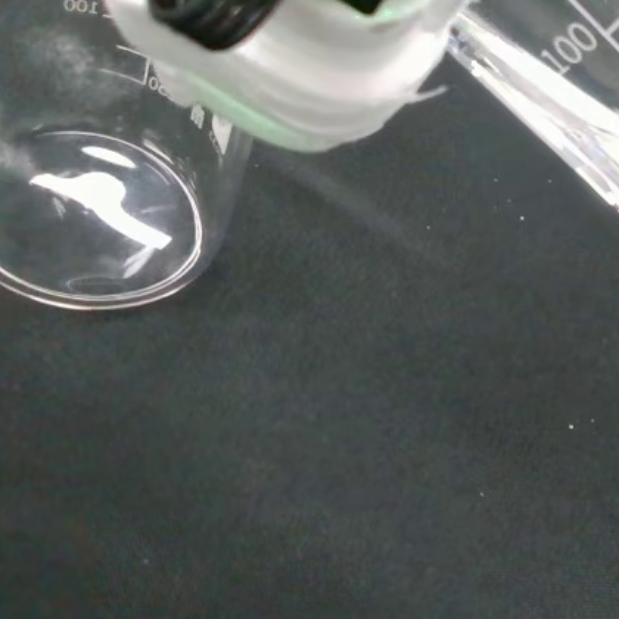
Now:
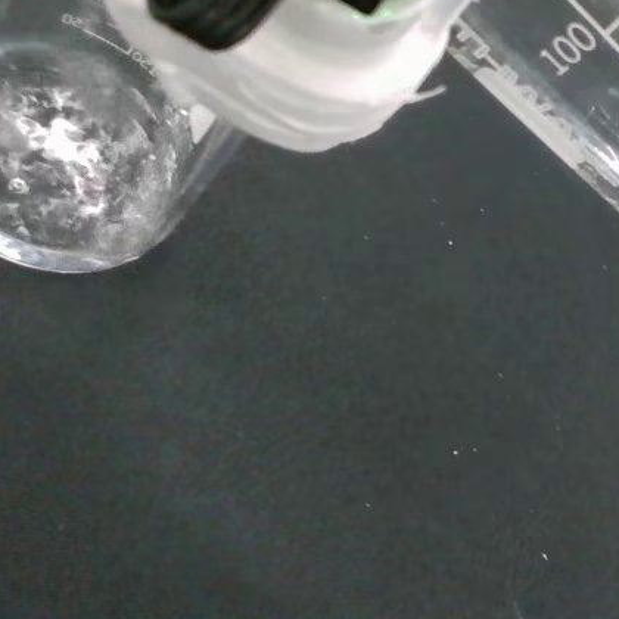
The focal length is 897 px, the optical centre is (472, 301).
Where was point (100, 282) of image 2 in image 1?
[156, 311]
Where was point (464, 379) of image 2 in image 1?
[565, 350]
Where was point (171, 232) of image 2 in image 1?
[218, 253]
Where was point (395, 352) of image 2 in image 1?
[481, 334]
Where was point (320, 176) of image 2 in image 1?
[368, 177]
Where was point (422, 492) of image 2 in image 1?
[540, 473]
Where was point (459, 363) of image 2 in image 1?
[554, 335]
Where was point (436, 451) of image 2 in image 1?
[548, 428]
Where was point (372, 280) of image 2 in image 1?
[442, 267]
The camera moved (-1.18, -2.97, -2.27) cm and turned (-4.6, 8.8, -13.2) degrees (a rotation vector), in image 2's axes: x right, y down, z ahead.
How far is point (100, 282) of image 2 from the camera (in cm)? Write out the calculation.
Same point in image 1: (156, 311)
Lens distortion: small
Corrected for the turn = (156, 311) rotated by (4.6, -8.8, 13.2) degrees = (5, 143)
Disparity in y = 143 - 282 = -139 px
Pixels from centre = 143 - 301 = -158 px
Depth = (focal length * move down - pixels from centre * move ahead) / disparity = (897 * (-2.97) - (-158) * (-2.27)) / (-139) = (-2664.09 - 358.66) / (-139) = -3022.75 / (-139) = 21.7 cm
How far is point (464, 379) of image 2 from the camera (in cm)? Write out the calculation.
Same point in image 1: (565, 350)
Lens distortion: small
Corrected for the turn = (565, 350) rotated by (4.6, -8.8, 13.2) degrees = (423, 282)
Disparity in y = 282 - 379 = -97 px
Pixels from centre = 282 - 301 = -19 px
Depth = (focal length * move down - pixels from centre * move ahead) / disparity = (897 * (-2.97) - (-19) * (-2.27)) / (-97) = (-2664.09 - 43.13) / (-97) = -2707.22 / (-97) = 27.9 cm
